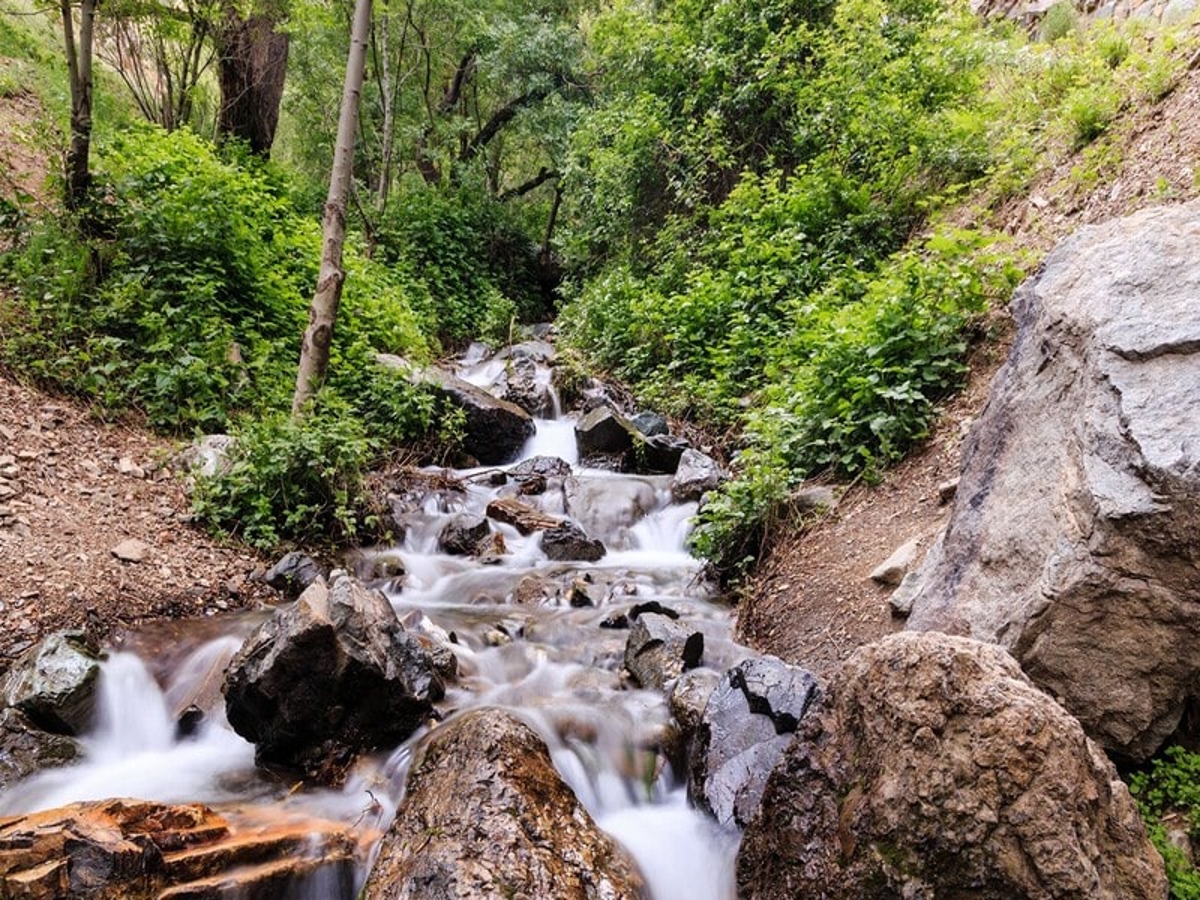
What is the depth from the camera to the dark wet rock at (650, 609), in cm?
532.6
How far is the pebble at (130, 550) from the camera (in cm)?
502.0
